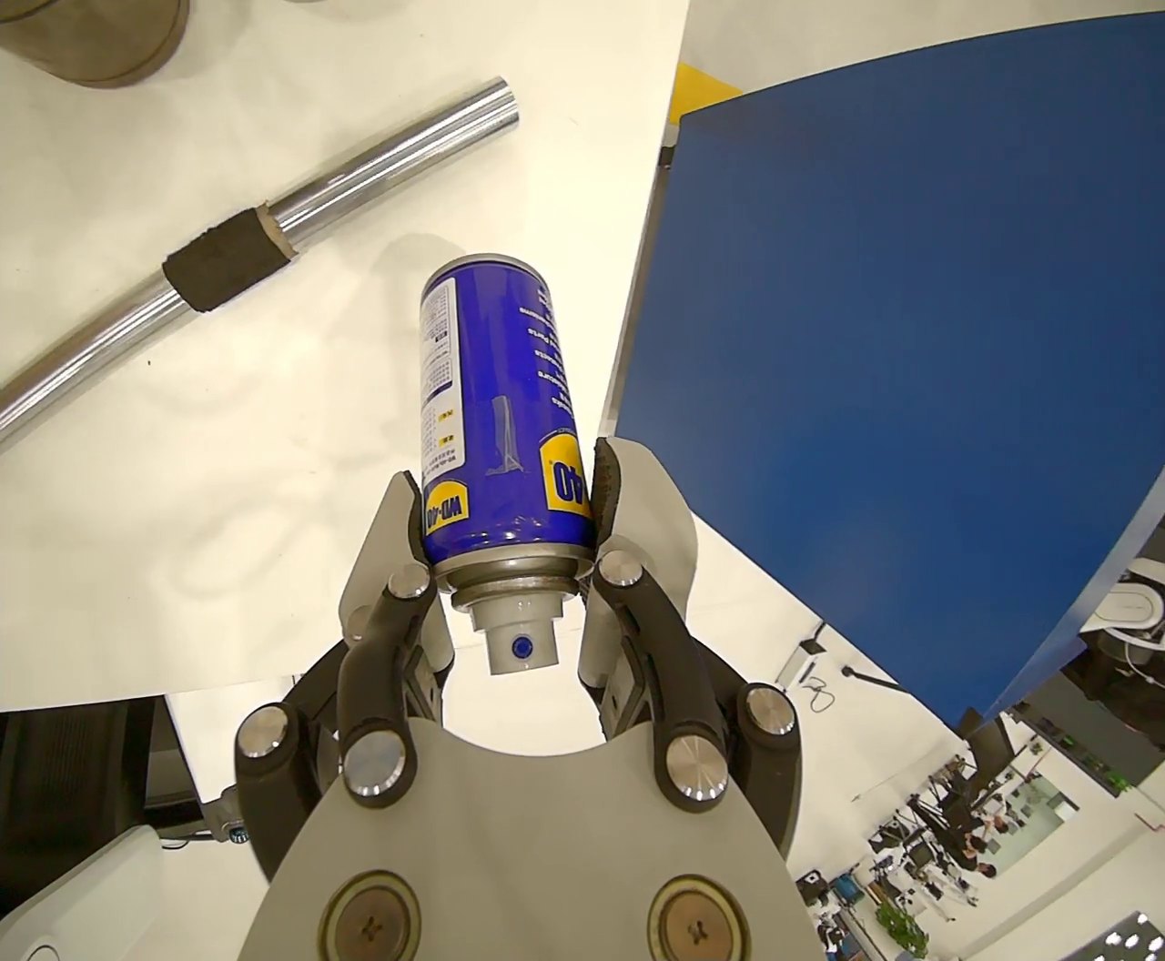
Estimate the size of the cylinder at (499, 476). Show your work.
Physical size ≈ 11.2 cm
Edge pixels: (465, 257), (529, 668)
Apparent size = √((529 − 465)² + (668 − 257)²) = 416 px
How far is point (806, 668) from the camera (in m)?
2.057
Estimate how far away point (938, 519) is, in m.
0.390
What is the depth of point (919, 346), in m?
0.393
